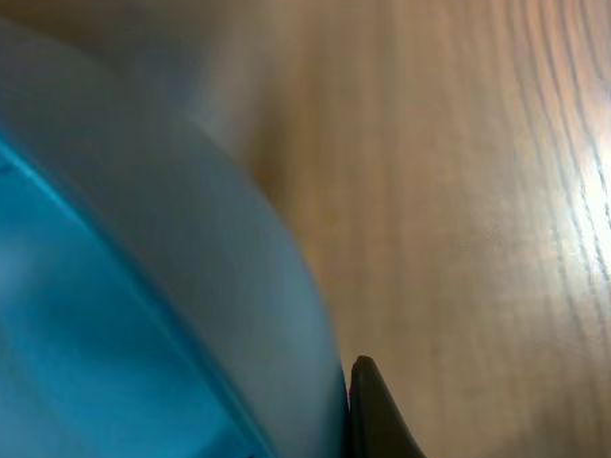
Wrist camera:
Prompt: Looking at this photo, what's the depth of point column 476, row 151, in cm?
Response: 16.1

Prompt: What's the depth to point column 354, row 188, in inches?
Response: 7.0

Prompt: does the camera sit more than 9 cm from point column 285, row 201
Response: Yes.

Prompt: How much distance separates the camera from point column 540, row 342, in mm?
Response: 173

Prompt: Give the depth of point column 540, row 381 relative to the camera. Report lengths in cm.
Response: 17.7

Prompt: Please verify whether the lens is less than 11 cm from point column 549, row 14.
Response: No.

